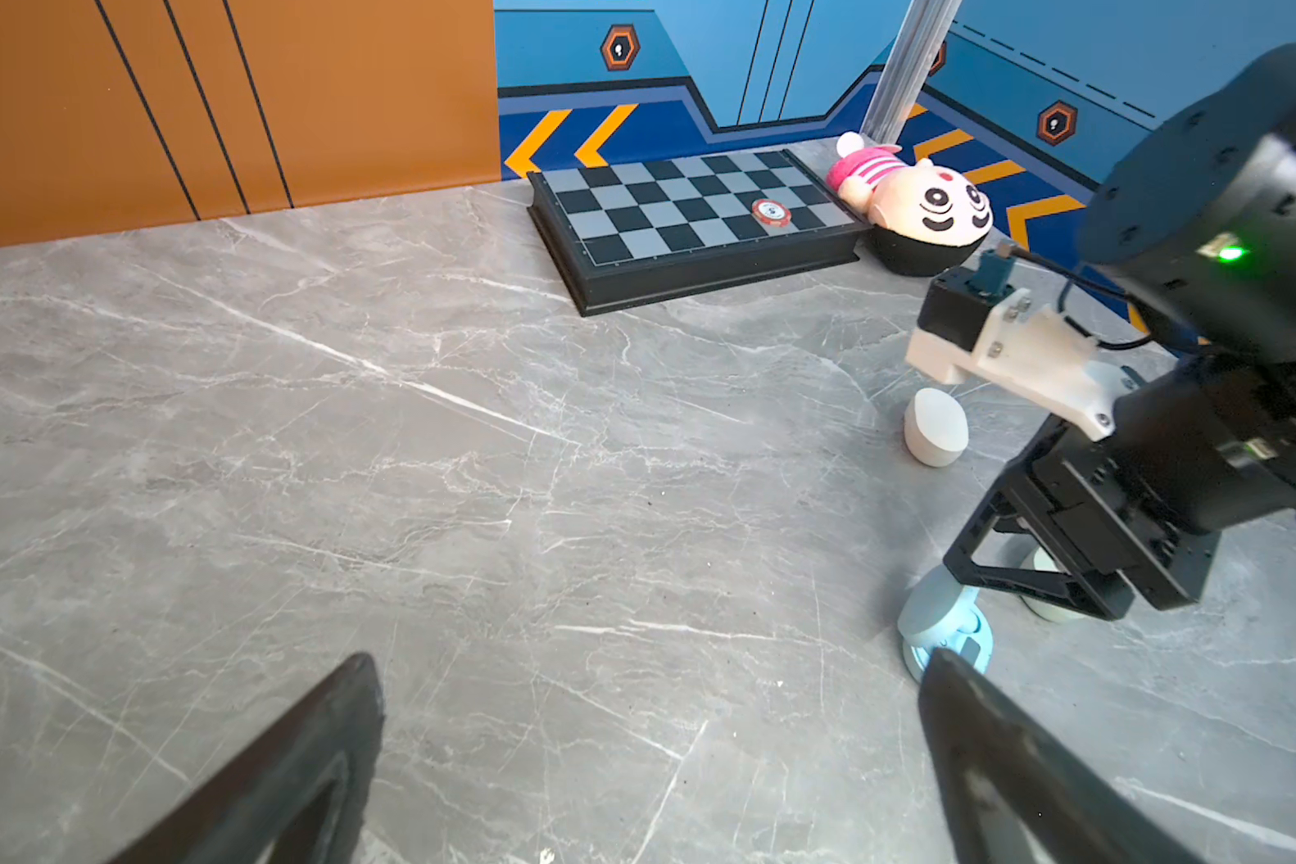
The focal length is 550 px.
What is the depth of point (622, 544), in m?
0.338
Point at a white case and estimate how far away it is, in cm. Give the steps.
Pixel: (937, 427)
Endpoints: (903, 427), (968, 427)
Size in the image = 968 - 903 = 65 px
Actual size: about 4.8 cm
Distance from the camera = focal length * actual size / size in the image = 550 * 4.8 / 65 = 40.6 cm
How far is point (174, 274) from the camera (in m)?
0.423
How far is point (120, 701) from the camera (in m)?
0.251
